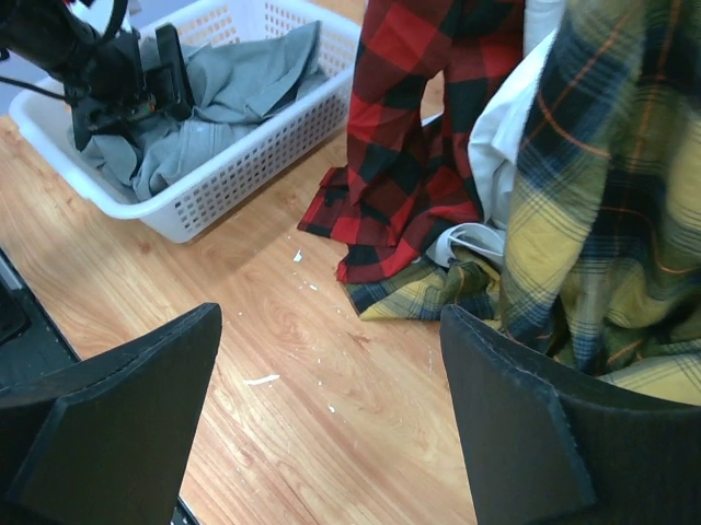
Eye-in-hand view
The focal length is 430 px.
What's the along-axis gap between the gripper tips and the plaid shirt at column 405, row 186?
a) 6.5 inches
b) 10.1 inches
b
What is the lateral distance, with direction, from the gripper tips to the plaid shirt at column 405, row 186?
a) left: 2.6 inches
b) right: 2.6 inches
b
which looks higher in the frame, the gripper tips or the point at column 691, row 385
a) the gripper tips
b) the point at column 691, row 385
a
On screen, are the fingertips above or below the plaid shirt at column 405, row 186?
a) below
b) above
a
